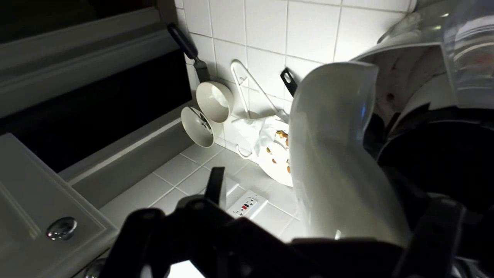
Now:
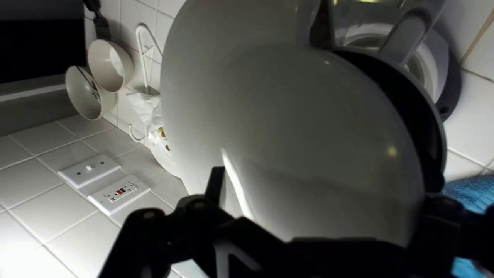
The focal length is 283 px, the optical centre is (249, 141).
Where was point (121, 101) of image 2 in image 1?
[226, 126]
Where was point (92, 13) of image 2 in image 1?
[192, 60]
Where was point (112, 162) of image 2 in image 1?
[231, 181]
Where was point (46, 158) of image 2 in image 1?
[183, 187]
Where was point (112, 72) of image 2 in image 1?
[217, 105]
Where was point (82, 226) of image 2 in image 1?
hidden
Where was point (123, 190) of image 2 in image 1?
[247, 205]
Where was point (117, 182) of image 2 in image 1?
[240, 198]
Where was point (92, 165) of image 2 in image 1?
hidden
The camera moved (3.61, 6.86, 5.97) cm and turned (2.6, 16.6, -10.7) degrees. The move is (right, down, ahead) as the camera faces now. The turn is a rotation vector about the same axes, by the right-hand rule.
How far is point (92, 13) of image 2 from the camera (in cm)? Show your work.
Same point in image 1: (192, 60)
Lens distortion: small
Corrected for the turn = (192, 60) rotated by (-2.6, -16.6, 10.7) degrees = (118, 48)
Disparity in y = 48 - 13 = 35 px
Pixels from centre = 48 - 141 = -93 px
Depth = (focal length * move down - pixels from centre * move ahead) / disparity = (283 * 6.86 - (-93) * 5.97) / 35 = (1941.38 - (-555.21)) / 35 = 2496.59 / 35 = 71.3 cm
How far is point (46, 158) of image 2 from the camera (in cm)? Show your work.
Same point in image 1: (183, 187)
Lens distortion: small
Corrected for the turn = (183, 187) rotated by (-2.6, -16.6, 10.7) degrees = (77, 184)
Disparity in x = 77 - 46 = 31 px
Pixels from centre = 77 - 249 = -172 px
Depth = (focal length * move right - pixels from centre * move ahead) / disparity = (283 * 3.61 - (-172) * 5.97) / 31 = (1021.63 - (-1026.84)) / 31 = 2048.47 / 31 = 66.1 cm
